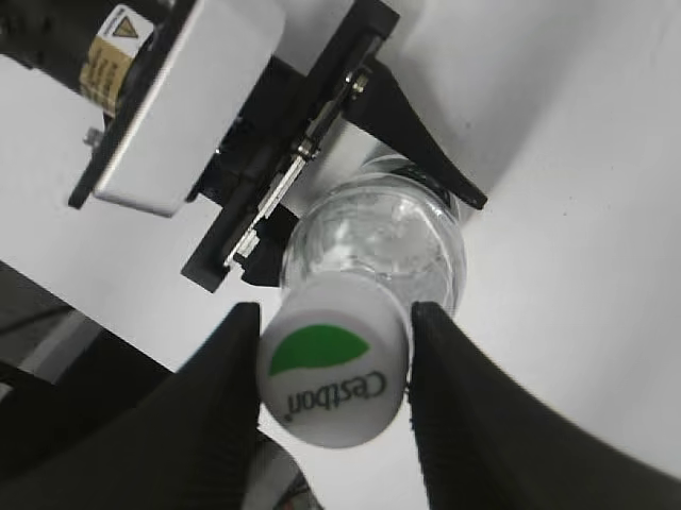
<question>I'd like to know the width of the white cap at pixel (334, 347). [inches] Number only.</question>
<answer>1.1</answer>
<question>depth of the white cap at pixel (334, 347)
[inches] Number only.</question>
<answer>3.8</answer>
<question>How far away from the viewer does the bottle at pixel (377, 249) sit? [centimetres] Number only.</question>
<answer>14.0</answer>
